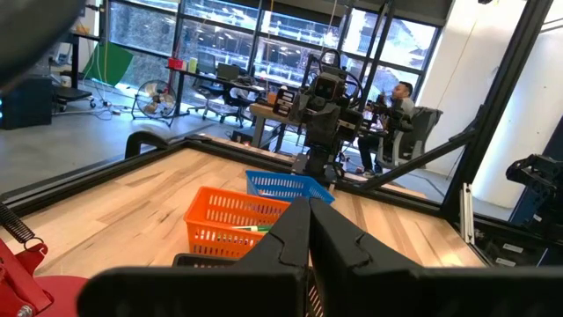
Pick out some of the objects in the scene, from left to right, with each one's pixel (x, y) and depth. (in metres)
green panel: [108, 63]; 4.171 m
wooden desk: [135, 218]; 0.424 m
red box: [175, 63]; 3.977 m
gray office chair: [206, 61]; 4.070 m
black computer monitor: [206, 61]; 4.070 m
orange plastic basket: [210, 218]; 0.460 m
black computer monitor: [224, 71]; 3.786 m
blue plastic basket: [283, 187]; 0.605 m

